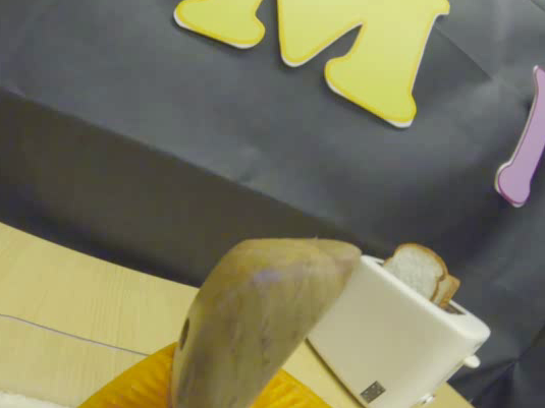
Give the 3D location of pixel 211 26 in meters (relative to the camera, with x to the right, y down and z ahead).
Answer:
(-0.065, -0.262, 0.376)

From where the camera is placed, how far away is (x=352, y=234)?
1.601ft

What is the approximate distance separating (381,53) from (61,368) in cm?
56.1

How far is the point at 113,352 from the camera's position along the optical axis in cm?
24.9

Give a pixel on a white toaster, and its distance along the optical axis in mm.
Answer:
(398,340), 337 mm

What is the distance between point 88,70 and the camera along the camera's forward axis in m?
0.345

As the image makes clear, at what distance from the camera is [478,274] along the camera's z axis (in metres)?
0.597

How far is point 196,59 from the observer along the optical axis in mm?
381

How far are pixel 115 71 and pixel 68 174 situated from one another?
0.165 meters

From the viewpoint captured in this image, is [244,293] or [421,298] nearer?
[244,293]

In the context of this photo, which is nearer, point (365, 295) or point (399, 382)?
point (399, 382)

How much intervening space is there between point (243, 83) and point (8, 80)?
31.7 centimetres

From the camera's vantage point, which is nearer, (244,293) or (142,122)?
(244,293)

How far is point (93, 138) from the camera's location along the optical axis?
368mm

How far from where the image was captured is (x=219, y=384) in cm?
7.1

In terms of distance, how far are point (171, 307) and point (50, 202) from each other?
23.5 centimetres

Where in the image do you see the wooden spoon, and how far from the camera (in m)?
(251, 335), 0.072 m

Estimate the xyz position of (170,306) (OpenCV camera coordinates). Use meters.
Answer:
(-0.121, 0.143, 0.379)

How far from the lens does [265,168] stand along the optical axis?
0.430 m
